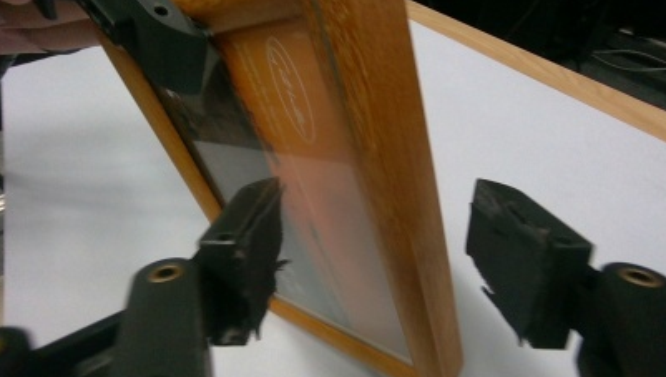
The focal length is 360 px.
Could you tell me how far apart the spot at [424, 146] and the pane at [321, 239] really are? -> about 2.2 inches
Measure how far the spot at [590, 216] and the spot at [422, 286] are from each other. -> about 8.2 inches
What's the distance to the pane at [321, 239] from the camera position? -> about 5.5 inches
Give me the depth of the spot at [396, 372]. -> about 6.6 inches
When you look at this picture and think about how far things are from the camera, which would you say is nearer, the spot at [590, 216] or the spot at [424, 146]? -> the spot at [424, 146]
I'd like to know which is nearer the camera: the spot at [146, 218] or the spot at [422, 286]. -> the spot at [422, 286]
